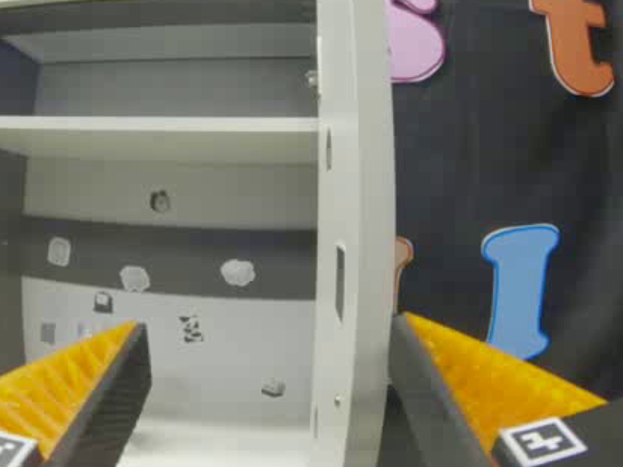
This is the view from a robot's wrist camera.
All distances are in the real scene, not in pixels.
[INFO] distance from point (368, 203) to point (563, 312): 0.80 m
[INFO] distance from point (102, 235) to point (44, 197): 0.13 m
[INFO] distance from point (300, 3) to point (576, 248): 0.69 m
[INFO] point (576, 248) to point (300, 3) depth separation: 0.35 m
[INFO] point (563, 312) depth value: 0.83 m
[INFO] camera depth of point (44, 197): 0.73 m
